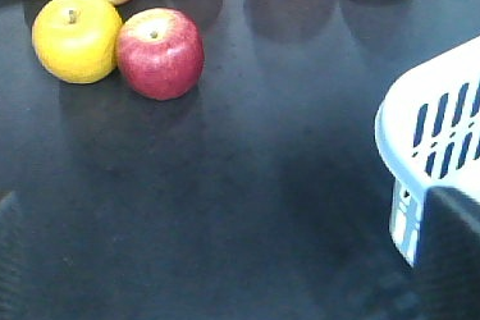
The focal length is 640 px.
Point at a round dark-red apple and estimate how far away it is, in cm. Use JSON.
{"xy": [161, 55], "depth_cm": 53.0}
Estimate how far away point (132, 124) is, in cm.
56.0
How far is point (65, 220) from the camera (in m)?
0.50
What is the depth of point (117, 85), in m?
0.59
